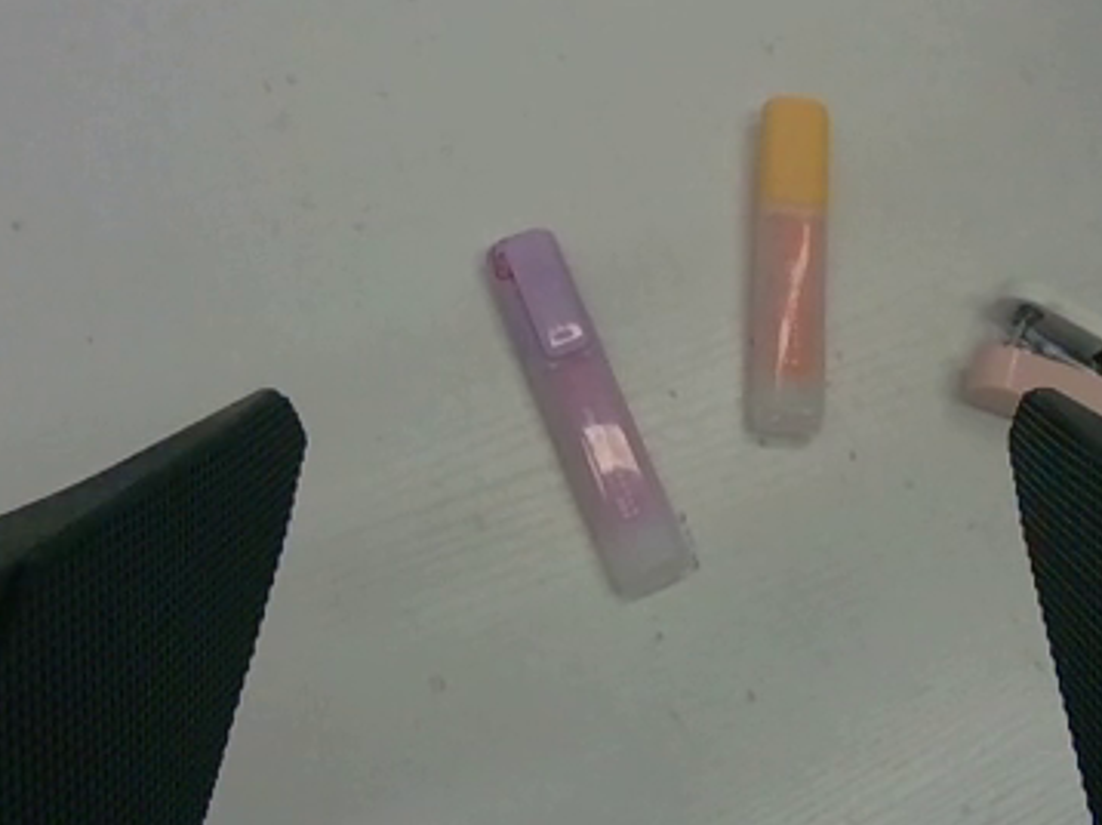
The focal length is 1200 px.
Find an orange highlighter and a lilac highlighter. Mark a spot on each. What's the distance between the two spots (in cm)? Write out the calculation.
Orange highlighter: at (792, 170), depth ~ 40.5 cm
Lilac highlighter: at (641, 540), depth ~ 35.8 cm
Difference across the image ~ 12.4 cm
Depth difference = 40.5 - 35.8 = 4.7 cm
Total distance = sqrt(difference across the image**2 + depth difference**2) = sqrt(12.4**2 + 4.7**2) = 13.3 cm
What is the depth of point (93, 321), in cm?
35.8
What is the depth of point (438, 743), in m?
0.33
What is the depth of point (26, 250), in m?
0.36
